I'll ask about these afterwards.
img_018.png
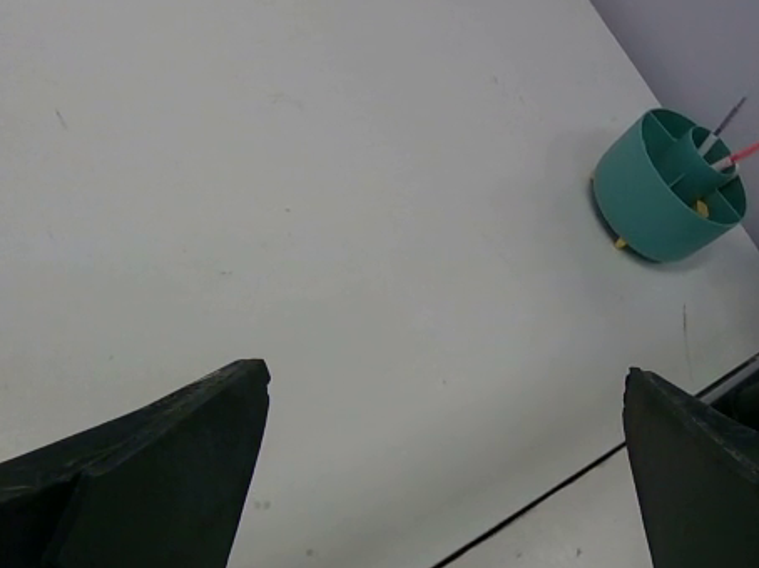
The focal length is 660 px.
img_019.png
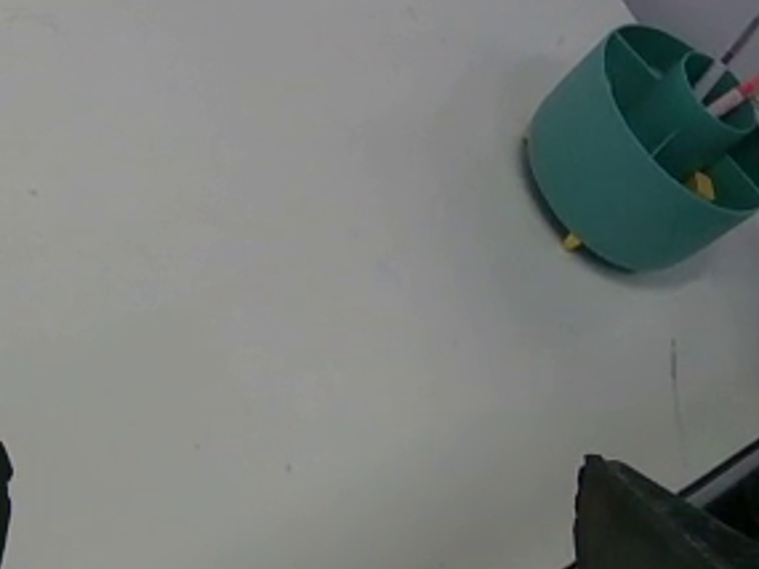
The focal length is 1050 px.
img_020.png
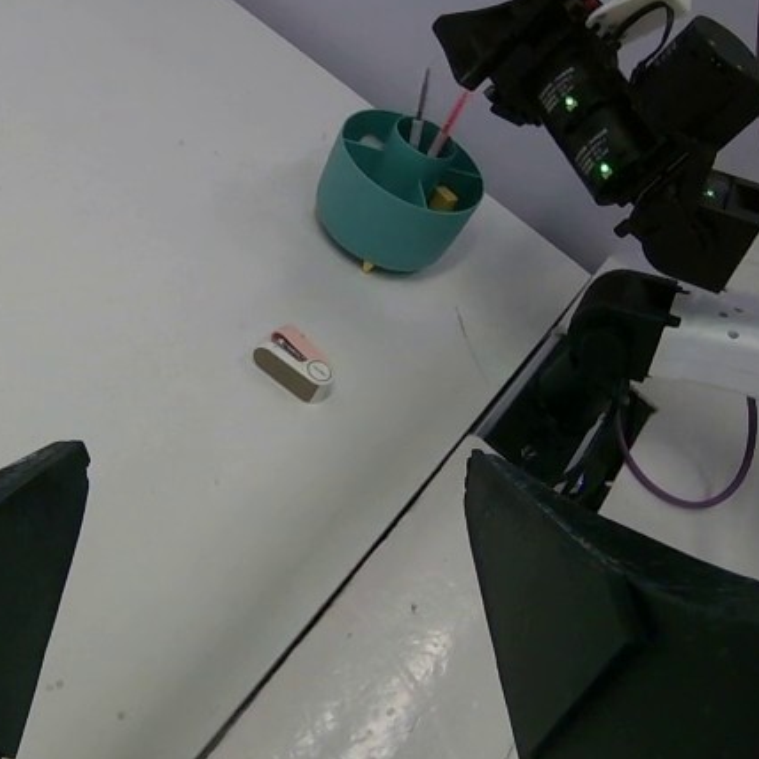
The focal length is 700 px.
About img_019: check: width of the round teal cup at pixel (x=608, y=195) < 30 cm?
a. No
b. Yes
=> b
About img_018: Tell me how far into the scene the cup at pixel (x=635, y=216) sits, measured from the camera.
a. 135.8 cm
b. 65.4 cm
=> b
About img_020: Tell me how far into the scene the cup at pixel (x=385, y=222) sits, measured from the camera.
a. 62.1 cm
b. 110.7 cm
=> a
